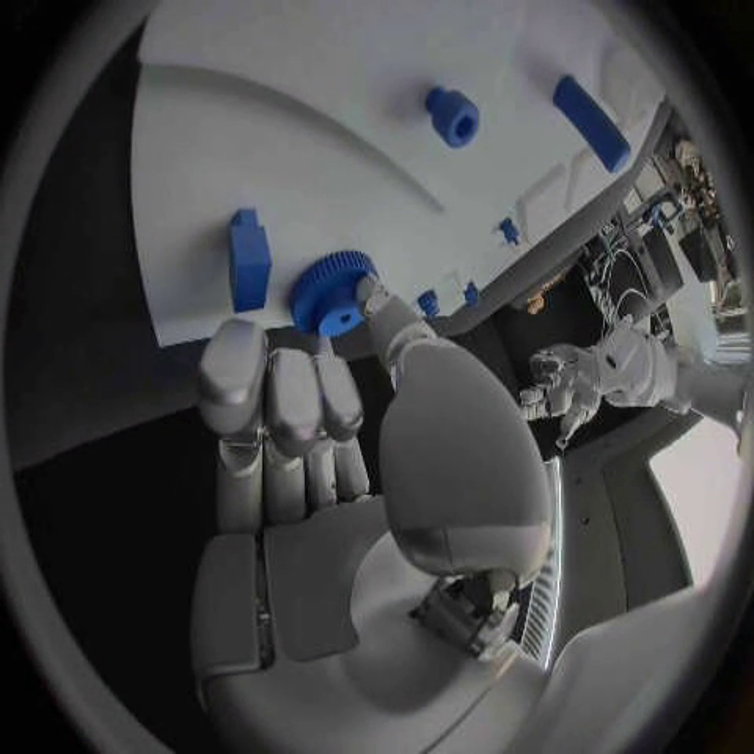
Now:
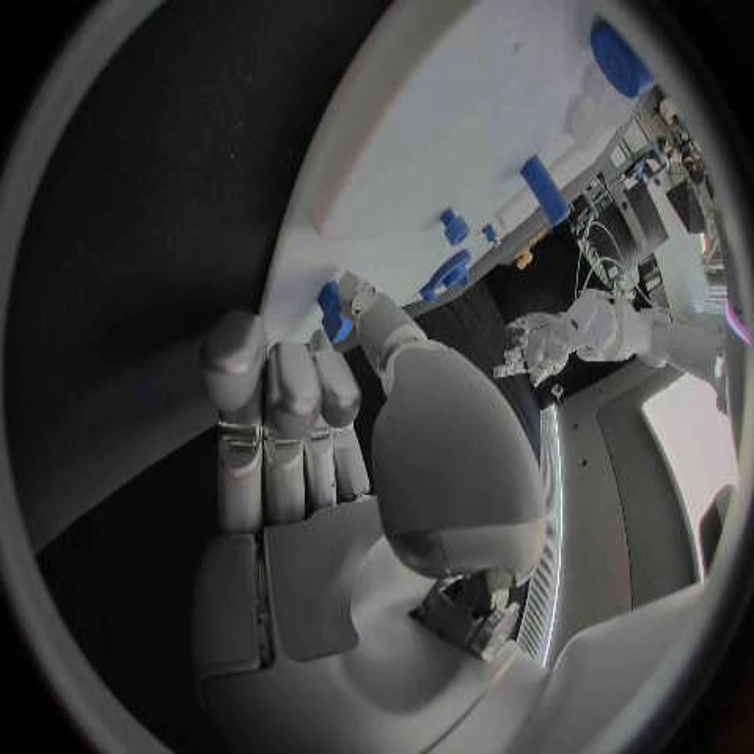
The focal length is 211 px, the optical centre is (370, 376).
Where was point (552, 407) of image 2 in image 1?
[556, 459]
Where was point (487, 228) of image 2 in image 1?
[507, 223]
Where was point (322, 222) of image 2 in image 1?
moved
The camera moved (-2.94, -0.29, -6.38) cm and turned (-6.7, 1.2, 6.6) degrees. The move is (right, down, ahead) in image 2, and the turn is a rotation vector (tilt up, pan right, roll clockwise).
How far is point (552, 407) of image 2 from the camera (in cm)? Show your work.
Match in image 1: (556, 459)
Lens distortion: too large to triangulate
Depth by eye ≈ 236.7 cm
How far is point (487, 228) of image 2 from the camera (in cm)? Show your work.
Match in image 1: (507, 223)
Lens distortion: too large to triangulate
Depth by eye ≈ 19.8 cm
